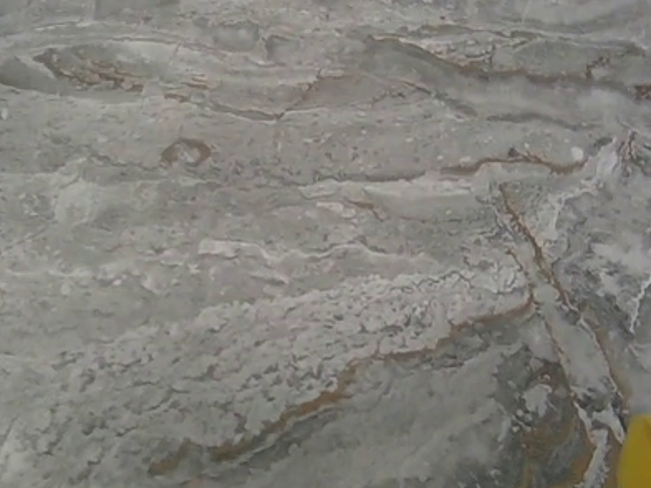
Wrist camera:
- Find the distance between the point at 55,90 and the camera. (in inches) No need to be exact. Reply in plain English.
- In this image, the depth of the point at 55,90 is roughly 8 in.
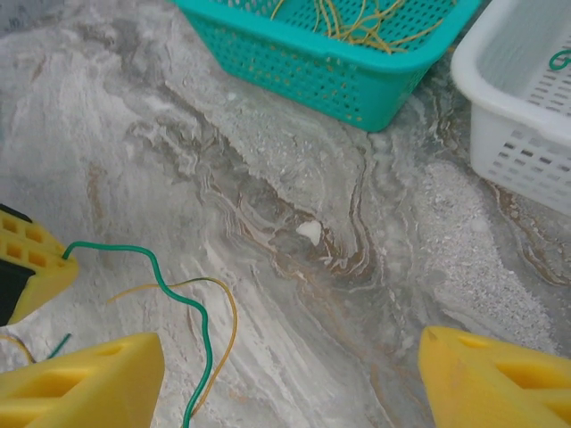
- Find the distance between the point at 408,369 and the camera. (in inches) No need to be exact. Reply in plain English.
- In this image, the depth of the point at 408,369 is roughly 9 in.
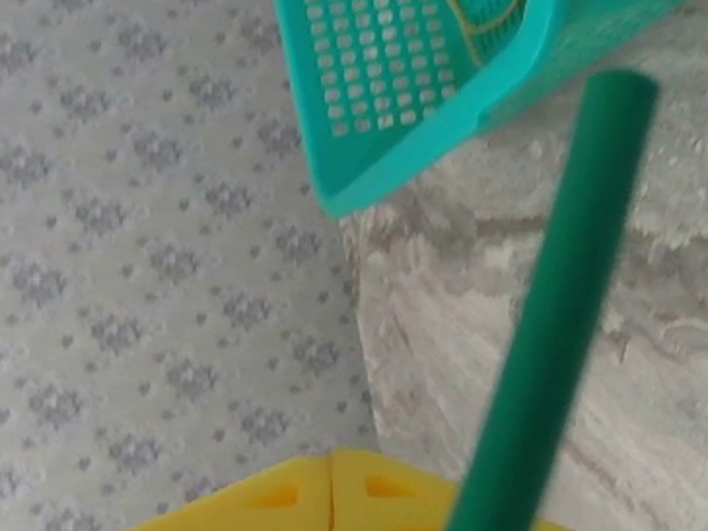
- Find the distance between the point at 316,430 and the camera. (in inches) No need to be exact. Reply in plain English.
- In this image, the depth of the point at 316,430 is roughly 31 in.
